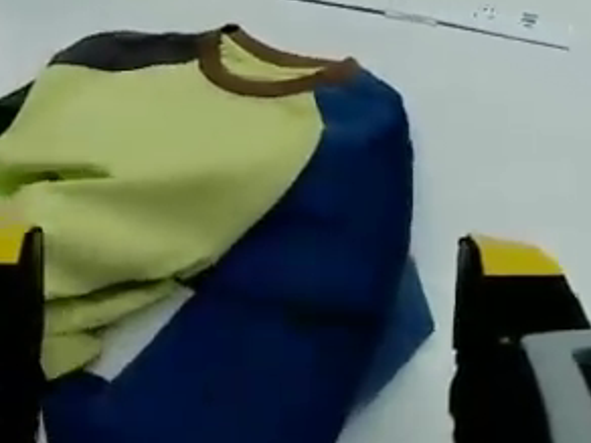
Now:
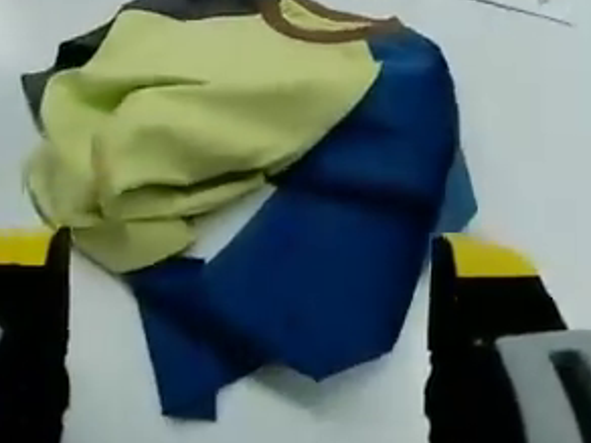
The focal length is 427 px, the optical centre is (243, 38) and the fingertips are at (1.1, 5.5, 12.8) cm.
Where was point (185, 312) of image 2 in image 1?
[85, 440]
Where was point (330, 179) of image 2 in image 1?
[256, 281]
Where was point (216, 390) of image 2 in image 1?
out of view
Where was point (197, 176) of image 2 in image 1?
[95, 286]
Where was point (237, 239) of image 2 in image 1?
[144, 355]
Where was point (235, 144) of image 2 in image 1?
[138, 248]
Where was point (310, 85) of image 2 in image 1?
[241, 159]
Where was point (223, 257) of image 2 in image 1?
[128, 377]
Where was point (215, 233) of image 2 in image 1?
[121, 346]
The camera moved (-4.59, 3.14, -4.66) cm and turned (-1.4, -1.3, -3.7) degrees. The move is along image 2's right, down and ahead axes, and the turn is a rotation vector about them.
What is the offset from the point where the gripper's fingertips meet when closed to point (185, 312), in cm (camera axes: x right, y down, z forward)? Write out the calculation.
In image 1: (85, 440)
Lens distortion: too large to triangulate
Depth by eye ~ 16.0 cm
Right of the camera ~ -2.6 cm
Down from the camera ~ 12.1 cm
From the fingertips = (right, down, depth) - fingertips = (-2.6, 12.1, 16.0) - (1.1, 5.5, 12.8) = (-3.7, 6.6, 3.2) cm
Would the fingertips close on that exact spot? no
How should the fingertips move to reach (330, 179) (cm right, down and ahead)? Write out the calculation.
In image 1: (256, 281)
Lens distortion: too large to triangulate
Depth by eye ~ 21.9 cm
Right of the camera ~ 4.7 cm
Down from the camera ~ 7.6 cm
From the fingertips = (right, down, depth) - fingertips = (4.7, 7.6, 21.9) - (1.1, 5.5, 12.8) = (3.6, 2.1, 9.1) cm
Would the fingertips close on that exact spot? no
